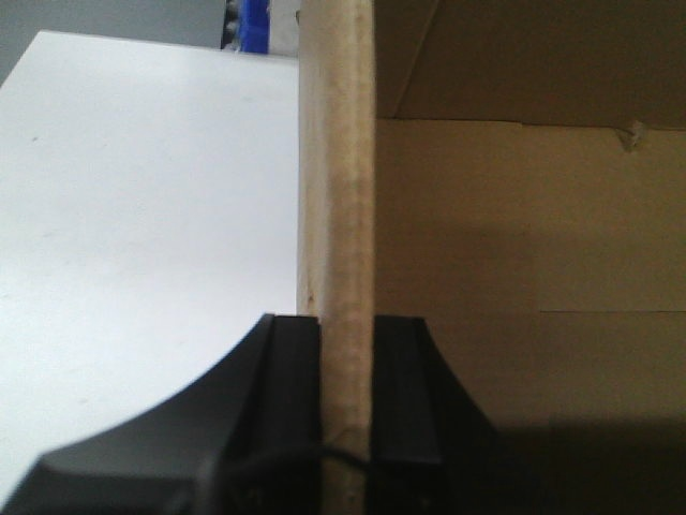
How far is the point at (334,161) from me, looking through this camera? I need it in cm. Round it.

9 centimeters.

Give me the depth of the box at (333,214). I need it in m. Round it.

0.09 meters.

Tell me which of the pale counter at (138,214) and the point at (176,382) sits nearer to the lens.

The point at (176,382).

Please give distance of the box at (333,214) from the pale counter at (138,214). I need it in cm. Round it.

52 centimeters.

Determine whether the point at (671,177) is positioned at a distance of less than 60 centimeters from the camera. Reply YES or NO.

YES.

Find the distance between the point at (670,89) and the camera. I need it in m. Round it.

0.32 meters.

